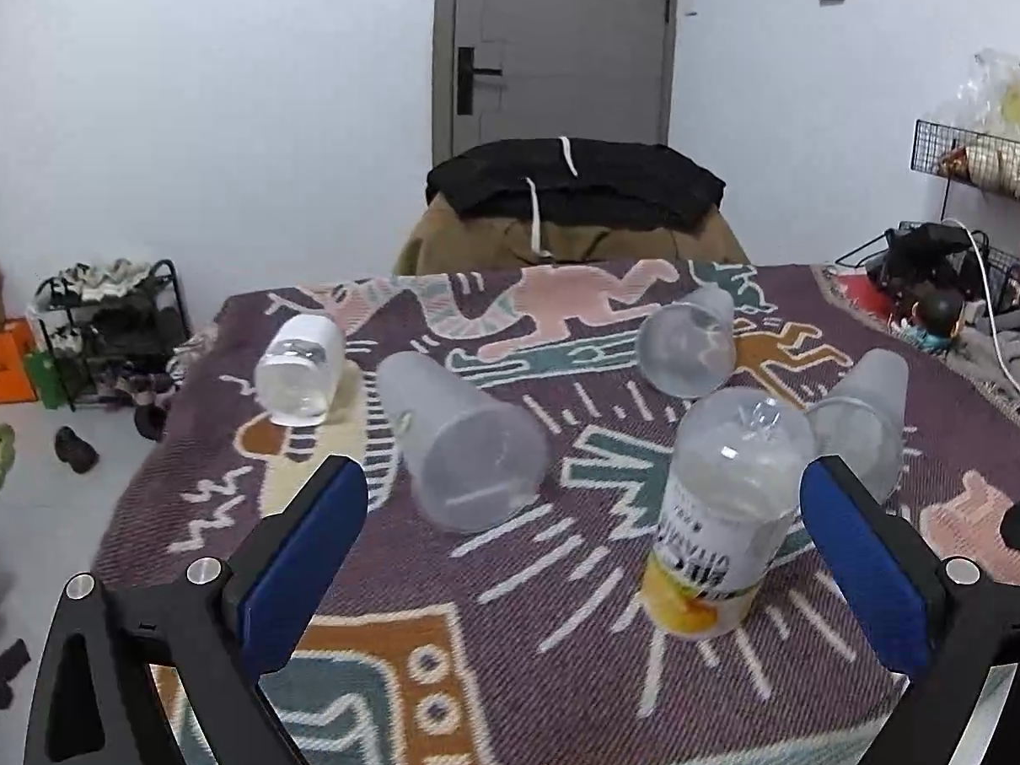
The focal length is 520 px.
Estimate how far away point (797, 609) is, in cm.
23.8
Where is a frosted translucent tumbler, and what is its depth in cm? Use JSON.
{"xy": [461, 447], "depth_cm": 26.8}
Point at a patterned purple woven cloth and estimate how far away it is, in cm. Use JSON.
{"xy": [541, 641], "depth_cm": 22.3}
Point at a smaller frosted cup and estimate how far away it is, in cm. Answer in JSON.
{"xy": [686, 350], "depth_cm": 43.5}
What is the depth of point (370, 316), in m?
0.529
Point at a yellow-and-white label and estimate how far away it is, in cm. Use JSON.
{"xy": [724, 510], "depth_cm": 18.5}
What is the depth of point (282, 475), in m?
0.313
